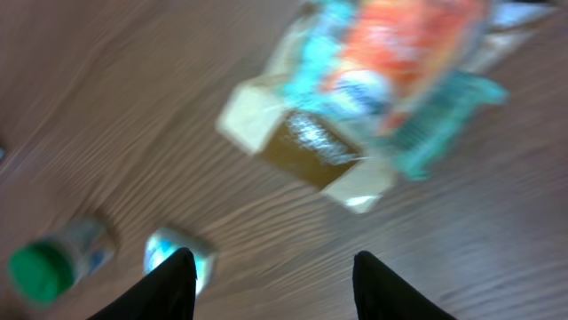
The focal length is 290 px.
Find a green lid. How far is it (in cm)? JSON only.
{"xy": [40, 268], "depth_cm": 29.7}
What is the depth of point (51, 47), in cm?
31.9
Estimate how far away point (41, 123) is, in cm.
35.6
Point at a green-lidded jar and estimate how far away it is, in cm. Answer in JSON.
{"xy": [62, 258], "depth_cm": 30.5}
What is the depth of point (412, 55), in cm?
15.1
